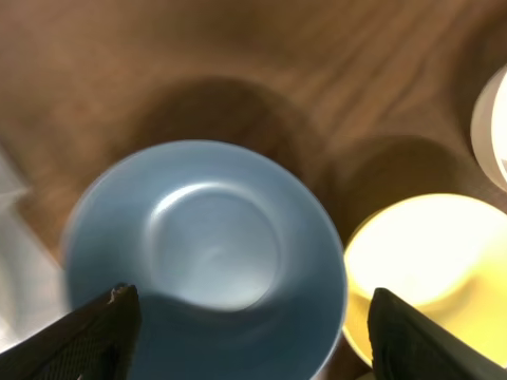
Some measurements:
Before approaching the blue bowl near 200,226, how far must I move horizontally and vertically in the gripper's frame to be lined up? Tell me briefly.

Move 3.6 cm to the left and 5.6 cm down.

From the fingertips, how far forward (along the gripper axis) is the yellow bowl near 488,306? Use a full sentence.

The approach depth from the fingertips to the yellow bowl near 488,306 is about 10.0 cm.

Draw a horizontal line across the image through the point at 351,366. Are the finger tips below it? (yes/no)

No.

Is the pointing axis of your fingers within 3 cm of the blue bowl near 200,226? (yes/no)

no

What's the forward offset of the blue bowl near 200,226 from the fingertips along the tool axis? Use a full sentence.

In the pointing direction, the distance still to close between the jaws and the blue bowl near 200,226 is 14.0 cm.

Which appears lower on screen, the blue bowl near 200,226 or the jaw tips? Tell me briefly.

The jaw tips are lower in the picture.

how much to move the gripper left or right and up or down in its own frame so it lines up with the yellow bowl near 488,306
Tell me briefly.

Go 15.7 cm to the right and 9.2 cm down.

